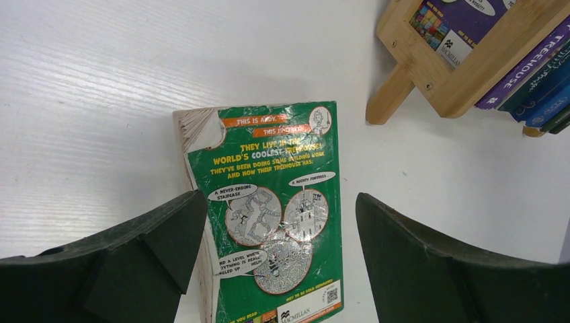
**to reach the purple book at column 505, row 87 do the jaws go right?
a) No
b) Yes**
b

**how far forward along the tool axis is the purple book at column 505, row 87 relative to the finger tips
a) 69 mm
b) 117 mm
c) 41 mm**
b

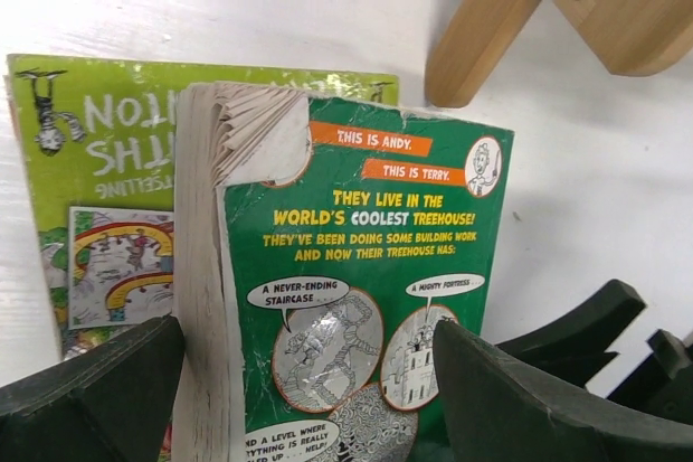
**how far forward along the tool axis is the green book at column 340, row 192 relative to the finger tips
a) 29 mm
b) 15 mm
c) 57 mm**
a

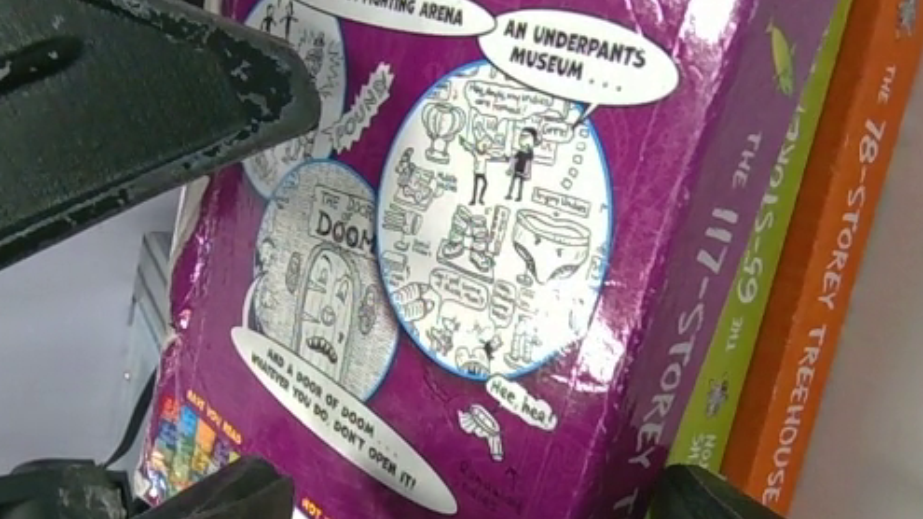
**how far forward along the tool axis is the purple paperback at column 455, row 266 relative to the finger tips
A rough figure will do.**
21 mm

